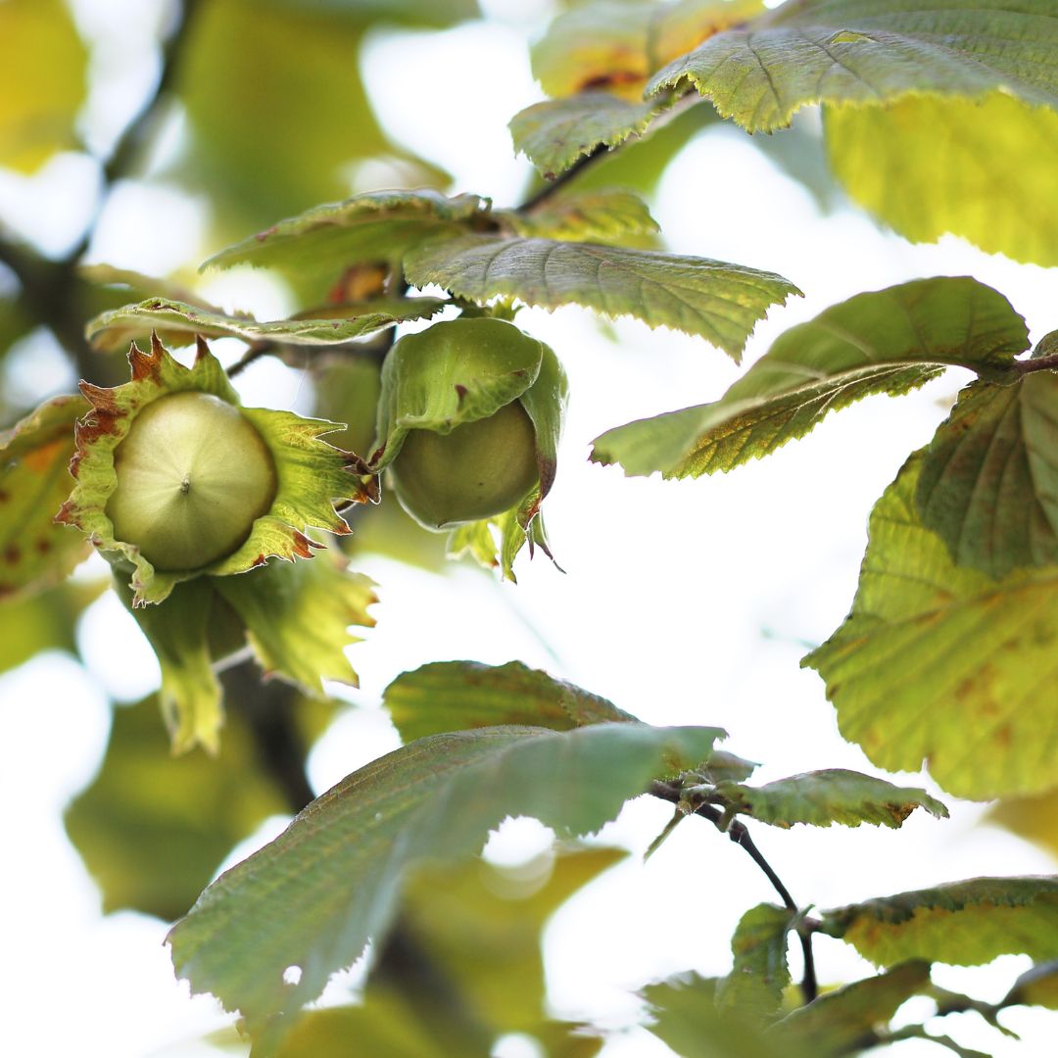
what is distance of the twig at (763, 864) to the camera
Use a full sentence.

The image puts the twig at (763, 864) at a depth of 22.2 centimetres.

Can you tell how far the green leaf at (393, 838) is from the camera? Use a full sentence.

The depth of the green leaf at (393, 838) is 19.8 centimetres.

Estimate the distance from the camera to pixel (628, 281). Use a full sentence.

Pixel (628, 281) appears at a camera distance of 21.1 centimetres.

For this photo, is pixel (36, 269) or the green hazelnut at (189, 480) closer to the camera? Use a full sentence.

Weighing pixel (36, 269) against the green hazelnut at (189, 480) for camera distance, the nearer is the green hazelnut at (189, 480).

